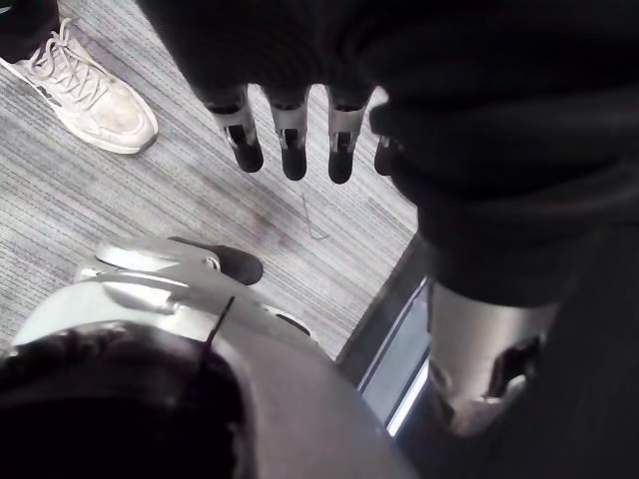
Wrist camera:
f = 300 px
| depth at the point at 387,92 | 64 mm |
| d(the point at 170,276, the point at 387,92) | 166 mm |
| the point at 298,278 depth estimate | 590 mm |
